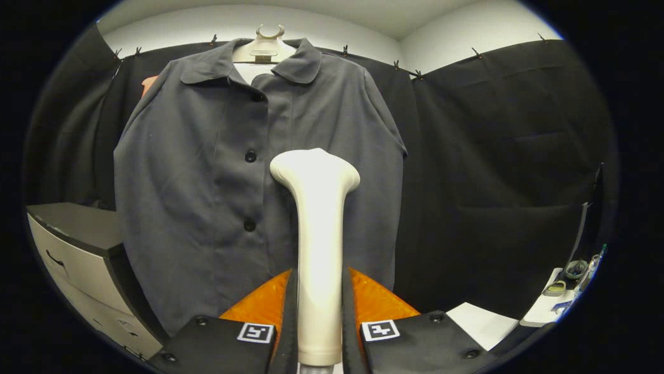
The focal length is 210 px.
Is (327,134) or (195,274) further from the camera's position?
(327,134)

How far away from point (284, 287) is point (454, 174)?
4.073 ft

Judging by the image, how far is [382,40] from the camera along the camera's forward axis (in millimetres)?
1945

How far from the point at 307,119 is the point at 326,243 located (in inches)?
8.44

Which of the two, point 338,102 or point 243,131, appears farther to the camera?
point 338,102

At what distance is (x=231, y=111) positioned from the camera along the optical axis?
0.798ft

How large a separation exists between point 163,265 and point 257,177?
0.609 ft

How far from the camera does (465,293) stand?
2.761 ft

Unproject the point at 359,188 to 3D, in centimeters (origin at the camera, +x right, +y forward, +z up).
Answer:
(3.9, 28.8, -0.3)

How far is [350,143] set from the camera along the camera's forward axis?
0.986ft

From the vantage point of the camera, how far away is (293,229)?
0.254m

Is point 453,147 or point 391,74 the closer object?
point 453,147

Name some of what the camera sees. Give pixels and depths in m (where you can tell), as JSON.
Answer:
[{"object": "cabinet", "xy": [78, 247]}, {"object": "hanger", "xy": [269, 43]}, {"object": "garment steamer", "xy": [318, 247], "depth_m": 0.137}, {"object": "shirt", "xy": [207, 190], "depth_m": 0.223}]

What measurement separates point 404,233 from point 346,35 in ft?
7.751

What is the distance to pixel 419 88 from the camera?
1332 millimetres

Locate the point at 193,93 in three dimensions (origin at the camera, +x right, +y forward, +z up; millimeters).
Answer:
(-203, 226, 159)

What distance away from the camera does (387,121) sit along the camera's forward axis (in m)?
0.308

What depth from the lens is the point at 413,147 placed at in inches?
48.90
